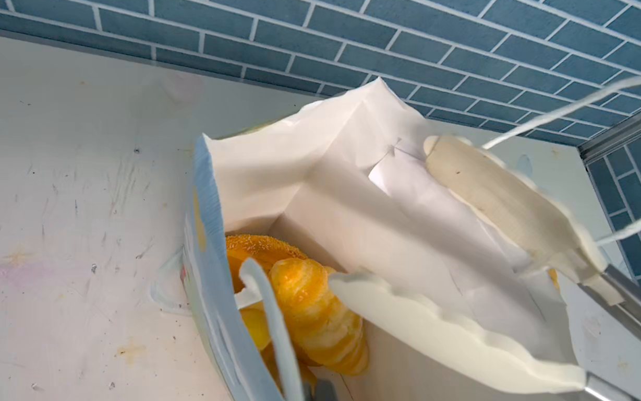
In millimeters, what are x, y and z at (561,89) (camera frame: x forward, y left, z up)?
(612, -414, 179)

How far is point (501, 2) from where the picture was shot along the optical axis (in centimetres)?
44.6

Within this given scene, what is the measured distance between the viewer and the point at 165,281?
0.37 metres

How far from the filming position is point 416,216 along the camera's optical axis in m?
0.19

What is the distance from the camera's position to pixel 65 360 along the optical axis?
1.032ft

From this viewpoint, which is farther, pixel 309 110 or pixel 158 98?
pixel 158 98

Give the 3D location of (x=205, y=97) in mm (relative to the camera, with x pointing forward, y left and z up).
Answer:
(472, 159, 130)

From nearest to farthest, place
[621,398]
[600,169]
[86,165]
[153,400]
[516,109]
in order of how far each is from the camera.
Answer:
[621,398]
[153,400]
[86,165]
[516,109]
[600,169]

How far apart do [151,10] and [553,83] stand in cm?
62.5

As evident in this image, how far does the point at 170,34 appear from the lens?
1.454 ft

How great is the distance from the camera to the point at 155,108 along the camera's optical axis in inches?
17.38

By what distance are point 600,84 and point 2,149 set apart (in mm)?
868

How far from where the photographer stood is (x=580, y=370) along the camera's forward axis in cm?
12.8

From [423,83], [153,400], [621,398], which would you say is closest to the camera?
[621,398]

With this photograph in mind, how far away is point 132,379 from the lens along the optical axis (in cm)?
32.7

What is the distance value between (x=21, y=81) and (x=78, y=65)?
0.06m

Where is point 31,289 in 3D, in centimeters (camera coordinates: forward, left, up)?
(32.6, 27.3, -7.7)

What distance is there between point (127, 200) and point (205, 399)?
0.694ft

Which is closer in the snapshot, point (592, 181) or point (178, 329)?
point (178, 329)

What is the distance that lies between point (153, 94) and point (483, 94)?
52.0 centimetres

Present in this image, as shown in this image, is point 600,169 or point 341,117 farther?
point 600,169

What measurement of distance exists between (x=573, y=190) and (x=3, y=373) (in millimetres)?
882

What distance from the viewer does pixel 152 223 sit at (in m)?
0.39
